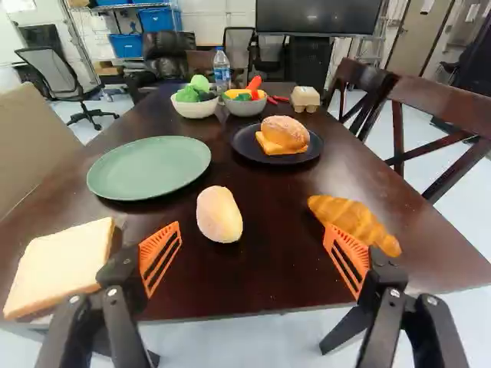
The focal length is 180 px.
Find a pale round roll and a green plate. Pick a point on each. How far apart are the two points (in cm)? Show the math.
Pale round roll: pixel (281, 130), depth ~ 42.7 cm
Green plate: pixel (149, 168), depth ~ 41.2 cm
Gap in the image plane ~ 31.7 cm
Depth gap = 42.7 - 41.2 = 1.5 cm
Distance = sqrt(gap in the image plane**2 + depth gap**2) = sqrt(31.7**2 + 1.5**2) = 31.7 cm
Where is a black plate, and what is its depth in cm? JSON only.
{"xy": [244, 143], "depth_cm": 49.5}
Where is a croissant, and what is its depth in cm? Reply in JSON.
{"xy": [350, 215], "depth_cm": 26.2}
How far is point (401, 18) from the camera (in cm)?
311.3
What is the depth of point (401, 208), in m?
0.33
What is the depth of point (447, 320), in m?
0.09
